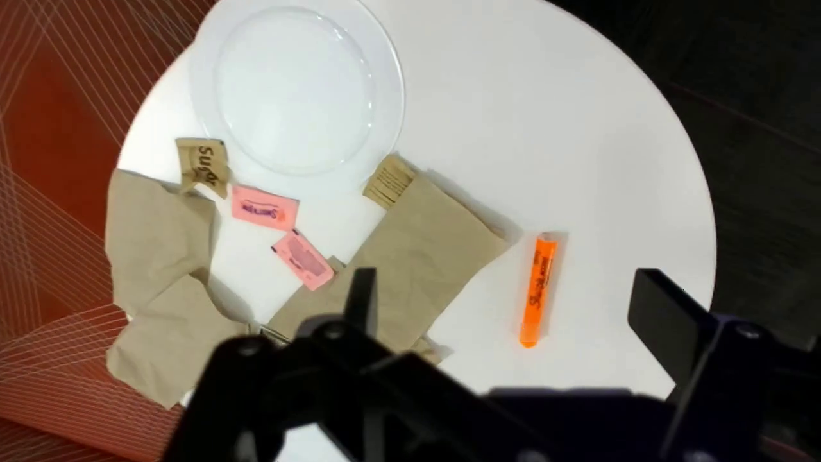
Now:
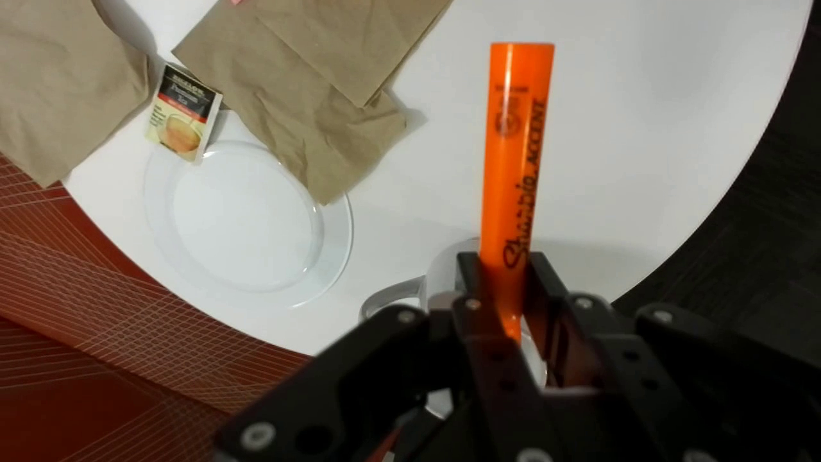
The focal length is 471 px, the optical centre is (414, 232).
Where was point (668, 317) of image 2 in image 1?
on the gripper
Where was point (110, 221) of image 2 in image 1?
hidden
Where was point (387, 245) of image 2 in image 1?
hidden
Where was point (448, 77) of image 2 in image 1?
[466, 327]
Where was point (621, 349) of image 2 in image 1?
on the gripper
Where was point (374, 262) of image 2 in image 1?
hidden
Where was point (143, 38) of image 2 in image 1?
[245, 313]
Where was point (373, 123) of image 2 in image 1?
hidden
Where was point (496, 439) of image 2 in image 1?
on the gripper
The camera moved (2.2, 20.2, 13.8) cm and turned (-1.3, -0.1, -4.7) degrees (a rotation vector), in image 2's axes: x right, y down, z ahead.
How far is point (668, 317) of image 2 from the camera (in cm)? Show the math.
In image 1: it moves with the camera, so can't triangulate
Estimated depth: about 11.9 cm
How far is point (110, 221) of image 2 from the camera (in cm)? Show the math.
In image 1: hidden, so can't triangulate
Estimated depth: about 42.7 cm
